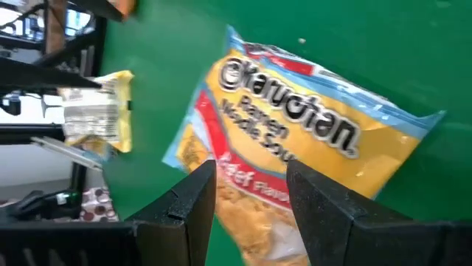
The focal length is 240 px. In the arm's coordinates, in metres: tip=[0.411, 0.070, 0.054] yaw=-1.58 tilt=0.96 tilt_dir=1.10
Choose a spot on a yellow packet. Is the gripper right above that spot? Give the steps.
Yellow packet: at (99, 111)
Where the gripper would land: (317, 166)
Error right in the image ≈ -0.307 m
Error up in the image ≈ 0.053 m
Image right, in the arm's axes = (cos(yaw), sin(yaw)) = (cos(-1.58), sin(-1.58)) = (-0.009, -1.000)
Image up, in the arm's axes = (-sin(yaw), cos(yaw)) = (1.000, -0.009)
Move = error right * image right + error up * image up = -0.307 * (-0.009, -1.000) + 0.053 * (1.000, -0.009) = (0.056, 0.307) m
Target = tip + move = (0.411, 0.070) + (0.056, 0.307) = (0.467, 0.377) m
Distance to move = sqrt(0.056^2 + 0.307^2) = 0.312 m
Lined up (within 0.02 m)? 0.312 >= 0.02, so no
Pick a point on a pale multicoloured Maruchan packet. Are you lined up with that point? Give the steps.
Pale multicoloured Maruchan packet: at (310, 140)
Where the gripper would land: (317, 166)
Error right in the image ≈ 0.006 m (measured parallel to the ground, though from here the point appears left of the landing spot)
Error up in the image ≈ 0.015 m
Image right, in the arm's axes = (cos(yaw), sin(yaw)) = (cos(-1.58), sin(-1.58)) = (-0.009, -1.000)
Image up, in the arm's axes = (-sin(yaw), cos(yaw)) = (1.000, -0.009)
Move = error right * image right + error up * image up = 0.006 * (-0.009, -1.000) + 0.015 * (1.000, -0.009) = (0.015, -0.006) m
Target = tip + move = (0.411, 0.070) + (0.015, -0.006) = (0.426, 0.064) m
Distance to move = sqrt(0.015^2 + (-0.006)^2) = 0.016 m
Lined up (within 0.02 m)? 0.016 < 0.02, so yes
